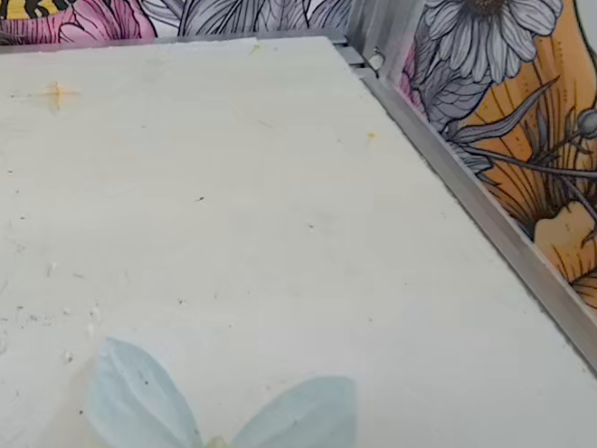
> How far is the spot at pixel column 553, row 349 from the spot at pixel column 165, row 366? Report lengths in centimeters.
I'd say 16.4 cm.
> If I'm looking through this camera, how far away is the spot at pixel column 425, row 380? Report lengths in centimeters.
26.3 cm or so.
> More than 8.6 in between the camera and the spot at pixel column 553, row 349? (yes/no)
yes
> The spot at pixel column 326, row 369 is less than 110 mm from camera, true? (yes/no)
no
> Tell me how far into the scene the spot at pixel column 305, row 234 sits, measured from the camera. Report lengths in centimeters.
30.7 cm, roughly.
